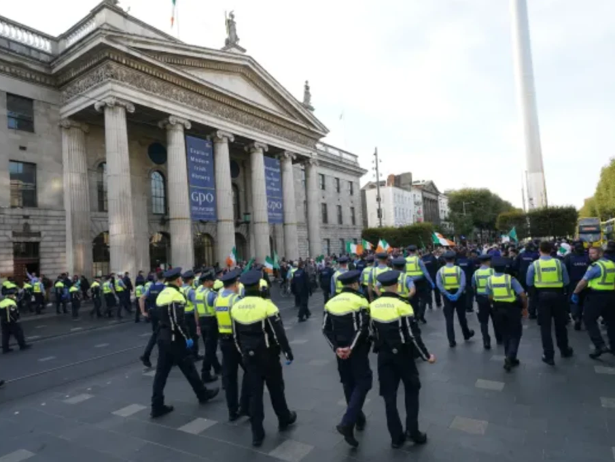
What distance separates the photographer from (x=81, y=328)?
45.0ft

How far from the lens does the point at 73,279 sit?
18.8m

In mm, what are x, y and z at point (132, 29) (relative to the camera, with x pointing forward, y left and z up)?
(22067, 9699, 11154)

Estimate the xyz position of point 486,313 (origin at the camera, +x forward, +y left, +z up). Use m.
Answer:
(8.16, -3.57, -1.64)

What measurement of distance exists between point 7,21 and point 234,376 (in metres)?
22.7

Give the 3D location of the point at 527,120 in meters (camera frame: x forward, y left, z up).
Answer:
(62.61, -33.59, 16.83)

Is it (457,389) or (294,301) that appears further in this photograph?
(294,301)

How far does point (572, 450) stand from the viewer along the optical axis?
4.07 m

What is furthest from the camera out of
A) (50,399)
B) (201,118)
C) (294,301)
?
(201,118)

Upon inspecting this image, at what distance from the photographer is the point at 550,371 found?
650cm

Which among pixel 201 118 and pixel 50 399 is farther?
pixel 201 118

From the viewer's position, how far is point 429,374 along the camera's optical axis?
666cm

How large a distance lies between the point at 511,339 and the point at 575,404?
161 cm

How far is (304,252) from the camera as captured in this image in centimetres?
3776

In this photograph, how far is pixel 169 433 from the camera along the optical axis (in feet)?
16.6

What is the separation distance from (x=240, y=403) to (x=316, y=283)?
18470 millimetres

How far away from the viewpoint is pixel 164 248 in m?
26.3

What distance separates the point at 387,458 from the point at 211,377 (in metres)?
4.01

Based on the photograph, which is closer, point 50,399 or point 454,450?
point 454,450

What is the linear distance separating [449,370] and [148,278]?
499 inches

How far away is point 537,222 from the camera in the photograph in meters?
46.2

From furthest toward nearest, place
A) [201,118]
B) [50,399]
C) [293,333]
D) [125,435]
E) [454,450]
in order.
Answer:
1. [201,118]
2. [293,333]
3. [50,399]
4. [125,435]
5. [454,450]

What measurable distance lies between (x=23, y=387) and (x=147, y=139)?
20.1 metres
